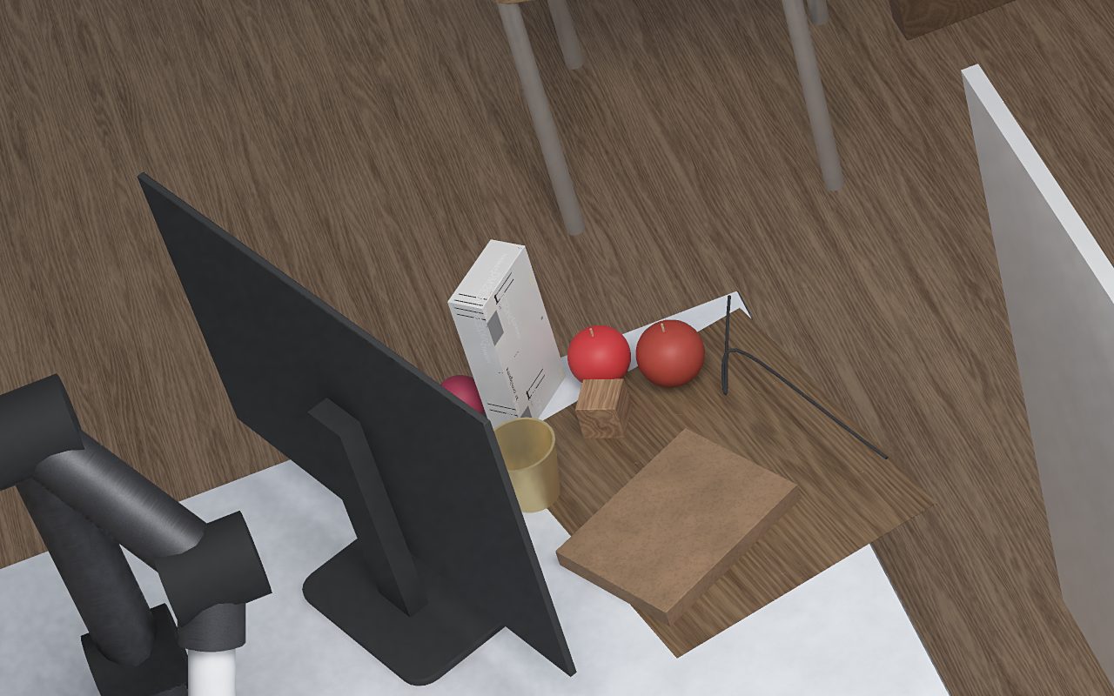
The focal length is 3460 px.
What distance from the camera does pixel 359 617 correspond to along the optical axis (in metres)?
3.566

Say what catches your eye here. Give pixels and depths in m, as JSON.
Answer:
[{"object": "box", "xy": [506, 334], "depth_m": 3.636}, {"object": "cup", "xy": [530, 461], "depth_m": 3.656}]

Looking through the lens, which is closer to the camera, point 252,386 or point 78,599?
point 78,599

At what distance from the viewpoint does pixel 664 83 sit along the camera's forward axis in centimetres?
519.7

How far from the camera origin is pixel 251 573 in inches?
124.48

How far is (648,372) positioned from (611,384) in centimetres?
4.3

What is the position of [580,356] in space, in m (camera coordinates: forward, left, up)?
(3.705, -0.025, -0.009)

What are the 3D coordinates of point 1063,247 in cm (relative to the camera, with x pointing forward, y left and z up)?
(353.5, -51.8, 10.3)

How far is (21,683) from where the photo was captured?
3.623 meters

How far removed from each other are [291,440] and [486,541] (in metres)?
0.383

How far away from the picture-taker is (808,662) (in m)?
3.397

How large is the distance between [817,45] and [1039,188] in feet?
5.437

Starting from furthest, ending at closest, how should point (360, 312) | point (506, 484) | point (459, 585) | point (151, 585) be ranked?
point (360, 312) → point (151, 585) → point (459, 585) → point (506, 484)

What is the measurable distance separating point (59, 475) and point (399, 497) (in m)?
0.405

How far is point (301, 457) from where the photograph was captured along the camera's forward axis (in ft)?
11.841

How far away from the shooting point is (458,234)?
5.057m

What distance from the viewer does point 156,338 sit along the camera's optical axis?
5.043 m

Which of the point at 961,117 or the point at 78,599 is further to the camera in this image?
the point at 961,117
